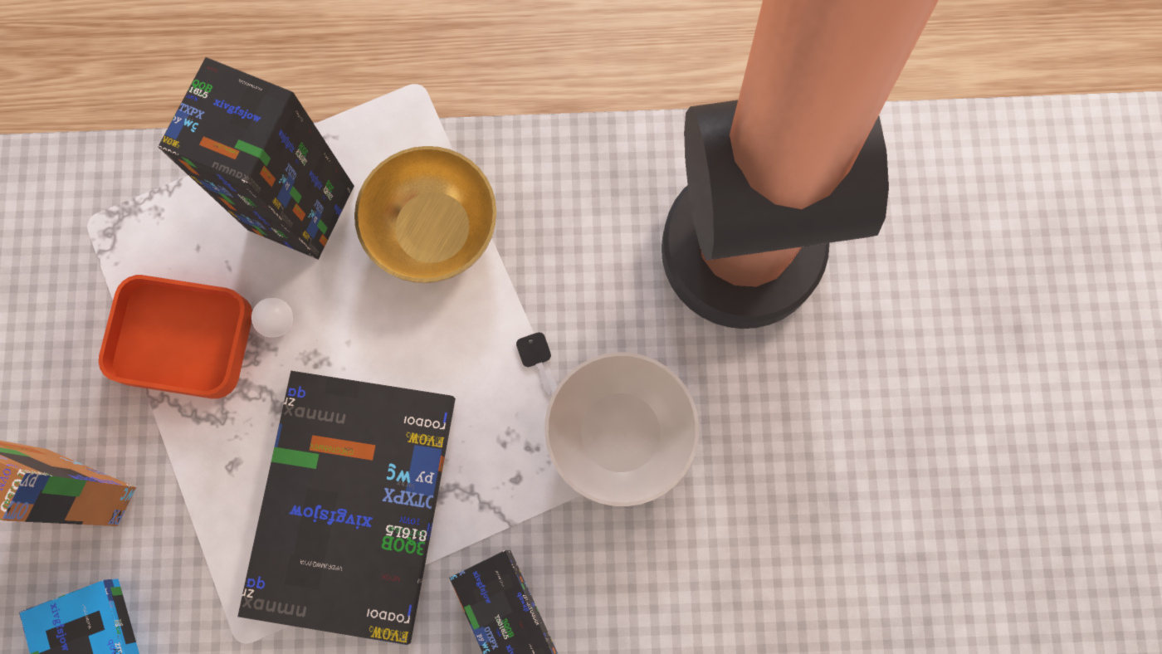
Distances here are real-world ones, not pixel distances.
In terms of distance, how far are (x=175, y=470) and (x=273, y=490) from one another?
0.091 metres

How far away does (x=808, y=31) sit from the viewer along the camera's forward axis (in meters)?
0.501

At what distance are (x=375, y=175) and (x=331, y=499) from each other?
272 mm

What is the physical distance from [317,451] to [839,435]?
433 millimetres

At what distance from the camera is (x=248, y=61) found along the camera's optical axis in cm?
192.9

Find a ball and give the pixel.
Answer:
(272,317)

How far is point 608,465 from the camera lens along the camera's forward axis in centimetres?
87.6

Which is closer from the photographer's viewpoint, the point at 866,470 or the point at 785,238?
the point at 785,238

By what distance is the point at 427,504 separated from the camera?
85.8 cm

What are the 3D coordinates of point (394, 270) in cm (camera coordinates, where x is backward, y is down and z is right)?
(-88.5, -4.7, -15.6)

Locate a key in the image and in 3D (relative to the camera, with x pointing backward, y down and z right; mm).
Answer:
(535,354), at (-896, 24, -38)

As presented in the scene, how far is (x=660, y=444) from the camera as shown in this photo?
2.880 ft

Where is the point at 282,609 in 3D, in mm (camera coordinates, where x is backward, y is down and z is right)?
(-842, 225, -238)

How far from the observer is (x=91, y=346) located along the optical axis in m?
0.905

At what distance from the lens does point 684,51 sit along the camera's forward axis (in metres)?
1.925

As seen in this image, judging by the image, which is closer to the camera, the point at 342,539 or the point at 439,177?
the point at 342,539

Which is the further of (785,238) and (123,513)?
(123,513)

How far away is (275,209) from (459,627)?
0.361 meters

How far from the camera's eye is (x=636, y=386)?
0.884 metres
